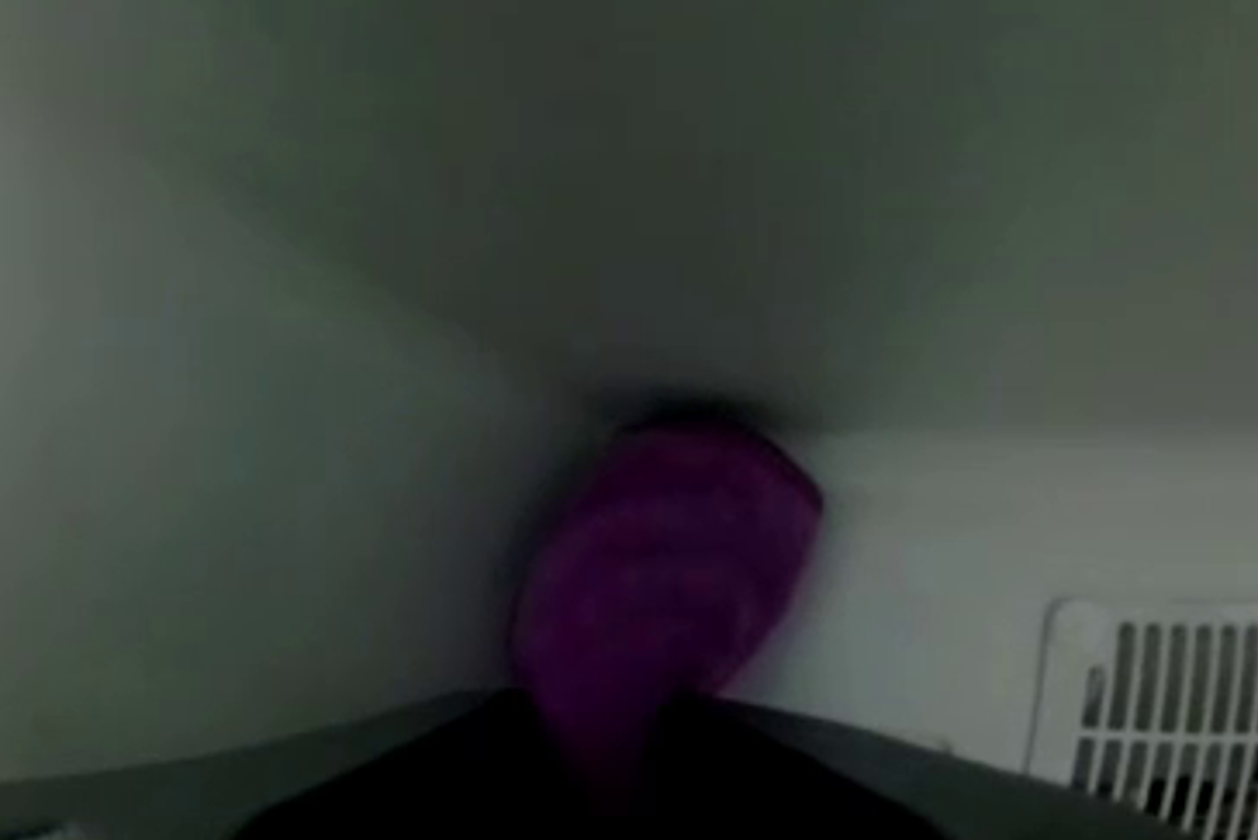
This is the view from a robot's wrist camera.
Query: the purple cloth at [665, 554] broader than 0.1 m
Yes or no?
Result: No
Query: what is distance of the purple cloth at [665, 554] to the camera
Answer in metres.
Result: The purple cloth at [665, 554] sits about 0.109 m away.
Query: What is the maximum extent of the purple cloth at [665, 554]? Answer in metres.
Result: That's around 0.078 m.
